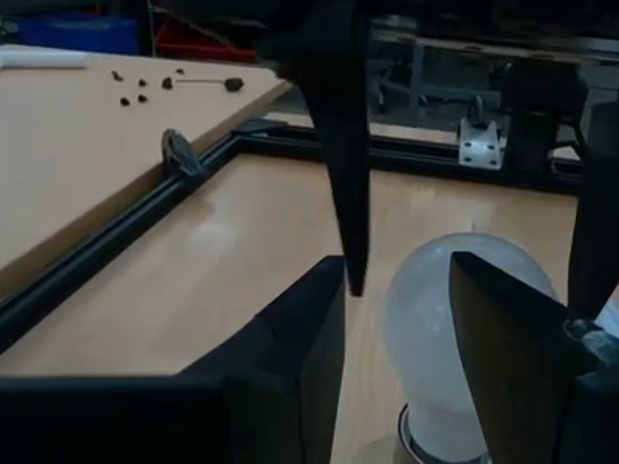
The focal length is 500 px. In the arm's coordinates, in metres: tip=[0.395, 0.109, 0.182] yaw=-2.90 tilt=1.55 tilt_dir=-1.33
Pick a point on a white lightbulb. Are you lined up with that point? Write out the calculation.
White lightbulb: pixel (421, 339)
Where the gripper would land if lowered vertically: below the picture
Error right in the picture ~ 0.013 m
Error up in the picture ~ 0.036 m
Picture right, in the arm's axes = (cos(yaw), sin(yaw)) = (cos(-2.90), sin(-2.90)) = (-0.971, -0.239)
Picture up, in the arm's axes = (-sin(yaw), cos(yaw)) = (0.239, -0.971)
Move = error right * picture right + error up * picture up = 0.013 * (-0.971, -0.239) + 0.036 * (0.239, -0.971) = (-0.004, -0.038) m
Goal = tip + move = (0.395, 0.109) + (-0.004, -0.038) = (0.391, 0.071) m
Distance to move = sqrt((-0.004)**2 + (-0.038)**2) = 0.038 m
Lined up (within 0.02 m)? 0.038 >= 0.02, so no
